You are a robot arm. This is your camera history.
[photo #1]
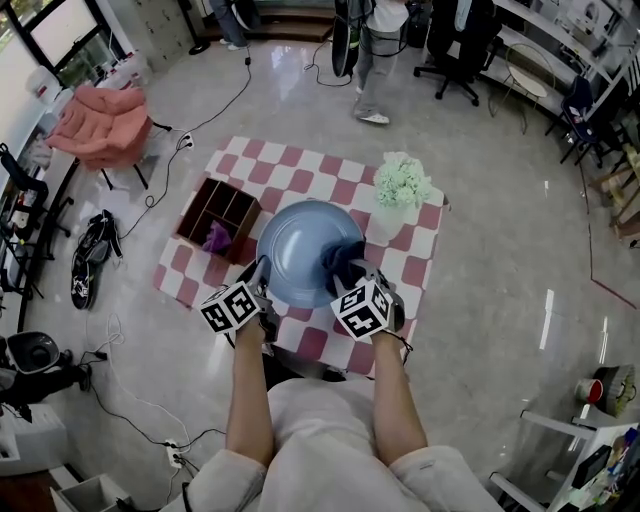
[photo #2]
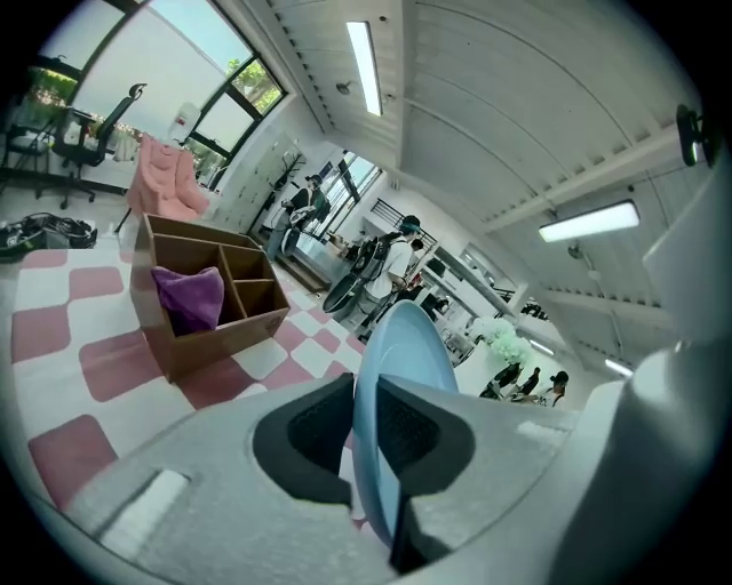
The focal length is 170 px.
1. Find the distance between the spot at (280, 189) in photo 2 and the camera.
In camera coordinates, the spot at (280, 189) in photo 2 has a depth of 2.55 meters.
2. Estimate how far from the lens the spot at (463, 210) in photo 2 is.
The spot at (463, 210) in photo 2 is at a depth of 2.64 meters.
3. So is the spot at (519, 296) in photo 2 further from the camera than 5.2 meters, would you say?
no
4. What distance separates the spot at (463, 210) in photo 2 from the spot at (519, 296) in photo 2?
A string stretched from the spot at (463, 210) in photo 2 to the spot at (519, 296) in photo 2 would measure 1.93 meters.
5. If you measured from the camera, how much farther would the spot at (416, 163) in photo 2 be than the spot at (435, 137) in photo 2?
The difference in camera distance, the spot at (416, 163) in photo 2 minus the spot at (435, 137) in photo 2, is 0.75 meters.
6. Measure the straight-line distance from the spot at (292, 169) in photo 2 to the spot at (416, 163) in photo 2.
The spot at (292, 169) in photo 2 and the spot at (416, 163) in photo 2 sit about 2.10 meters from each other.
